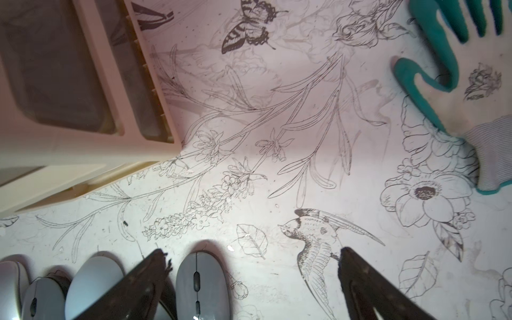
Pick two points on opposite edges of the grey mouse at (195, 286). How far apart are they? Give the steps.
True size ≈ 5.9 cm
Opposite edges: (176, 287), (227, 285)
Size in pixels = √((227 - 176)² + (287 - 285)²) = 51 px
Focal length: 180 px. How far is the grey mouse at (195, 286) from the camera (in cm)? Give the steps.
Depth = focal length · true size / size in pixels = 180 · 5.9 / 51 = 20.8 cm
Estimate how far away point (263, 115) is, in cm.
22.3
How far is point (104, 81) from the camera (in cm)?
13.2
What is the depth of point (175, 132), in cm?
21.7
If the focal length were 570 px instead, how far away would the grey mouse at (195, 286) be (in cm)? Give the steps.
Depth = focal length · true size / size in pixels = 570 · 5.9 / 51 = 65.9 cm
